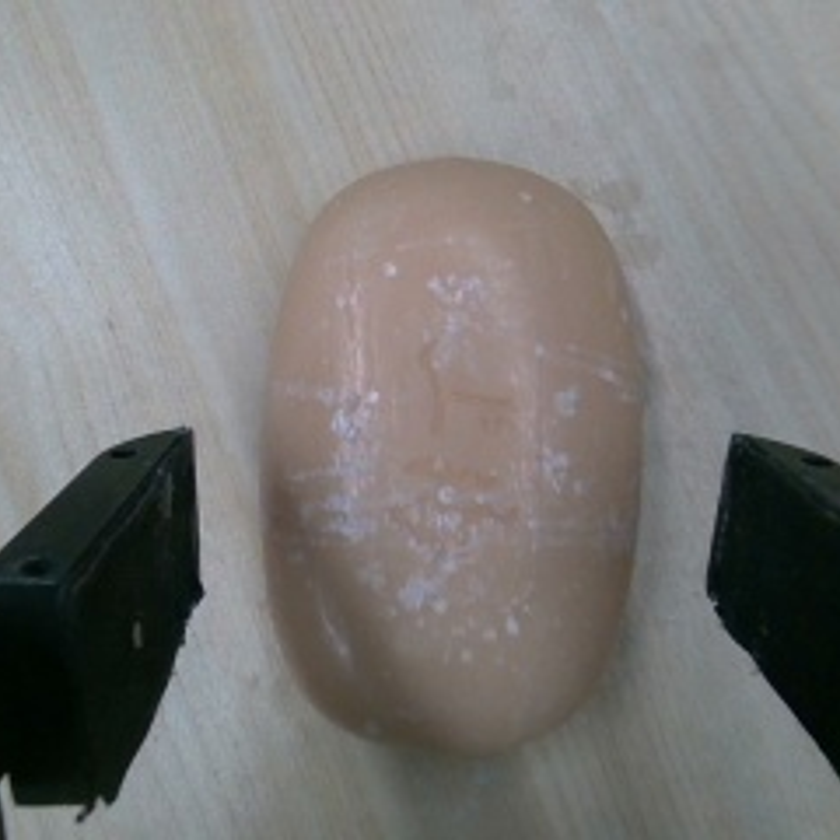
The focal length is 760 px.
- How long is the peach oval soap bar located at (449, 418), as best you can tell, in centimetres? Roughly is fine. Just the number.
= 9
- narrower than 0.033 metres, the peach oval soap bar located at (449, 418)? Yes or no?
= No.
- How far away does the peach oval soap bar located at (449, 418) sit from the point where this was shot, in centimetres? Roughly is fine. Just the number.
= 11
